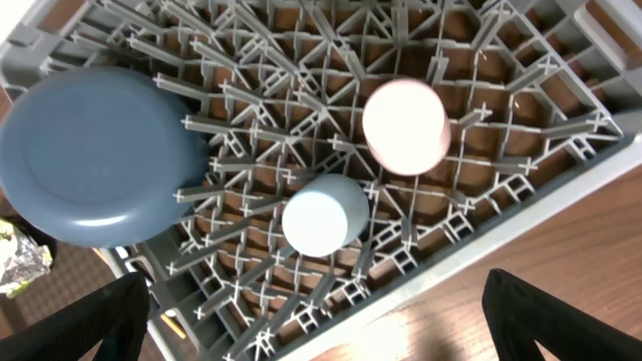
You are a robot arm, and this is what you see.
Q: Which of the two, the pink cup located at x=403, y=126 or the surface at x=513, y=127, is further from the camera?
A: surface at x=513, y=127
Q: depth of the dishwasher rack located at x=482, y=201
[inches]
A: 12.9
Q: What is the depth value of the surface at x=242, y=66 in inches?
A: 15.0
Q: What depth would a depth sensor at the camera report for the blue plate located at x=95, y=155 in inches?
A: 12.3
